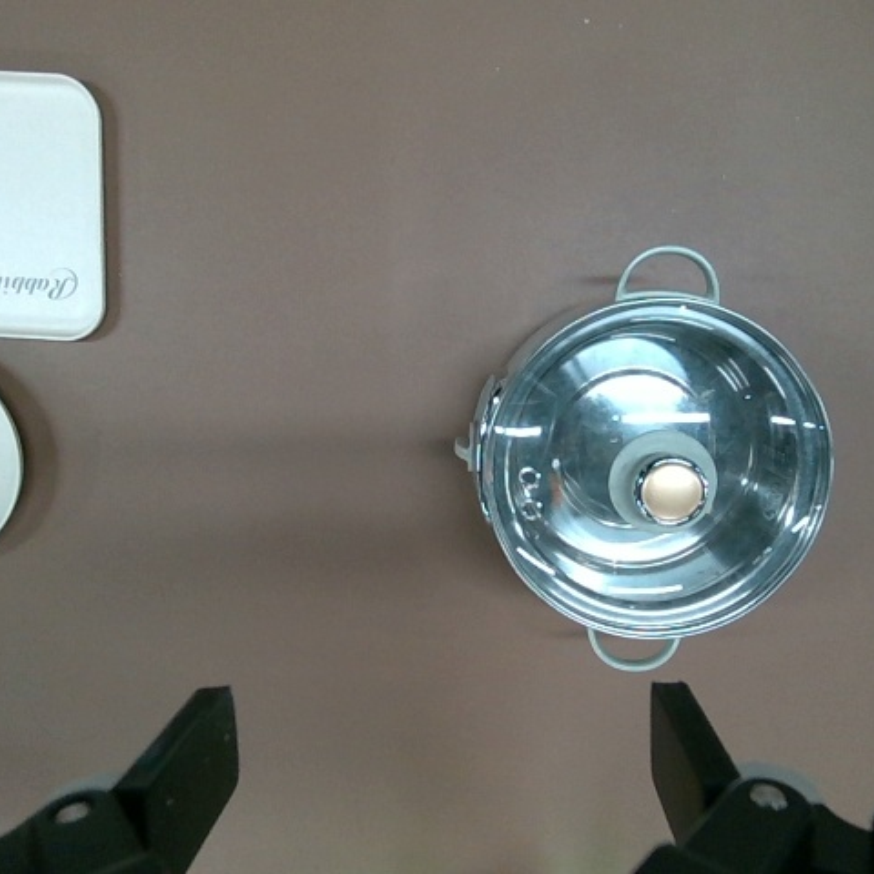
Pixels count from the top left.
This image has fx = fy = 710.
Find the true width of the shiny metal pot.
about 24.1 centimeters
